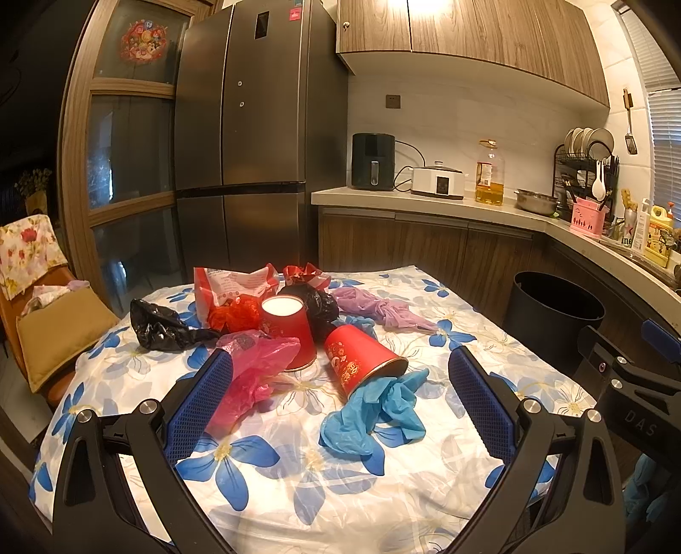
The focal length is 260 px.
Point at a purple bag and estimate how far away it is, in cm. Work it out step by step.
Position in the image: (379, 314)
Opposite edges: (380, 324), (387, 298)
Size in pixels = sqrt((387 - 380)^2 + (324 - 298)^2) = 27 px
Actual size: about 4.4 cm
Distance = focal length * actual size / size in pixels = 260 * 4.4 / 27 = 42.4 cm
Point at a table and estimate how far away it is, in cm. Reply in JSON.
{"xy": [425, 491], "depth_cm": 17.8}
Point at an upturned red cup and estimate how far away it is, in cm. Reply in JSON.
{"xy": [287, 331], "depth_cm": 30.0}
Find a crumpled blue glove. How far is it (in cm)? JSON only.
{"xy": [375, 417], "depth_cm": 25.0}
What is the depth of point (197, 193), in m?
1.074
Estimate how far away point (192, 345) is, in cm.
33.8
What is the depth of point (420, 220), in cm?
98.6
